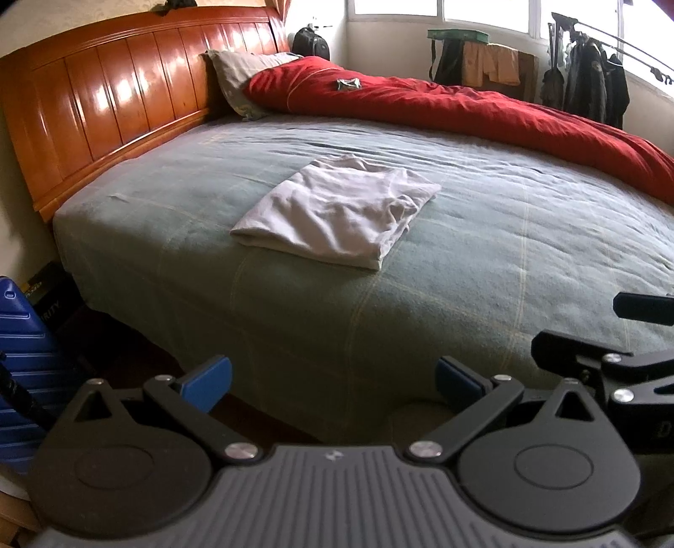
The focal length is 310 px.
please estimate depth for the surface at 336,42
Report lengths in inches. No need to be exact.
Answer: ~77 in
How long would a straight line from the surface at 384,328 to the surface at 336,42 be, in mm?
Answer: ~2567 mm
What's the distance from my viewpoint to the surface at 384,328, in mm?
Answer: ~307 mm
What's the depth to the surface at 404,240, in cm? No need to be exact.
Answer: ~38 cm
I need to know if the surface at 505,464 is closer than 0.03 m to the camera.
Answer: no
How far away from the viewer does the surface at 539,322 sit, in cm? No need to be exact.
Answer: ~28 cm
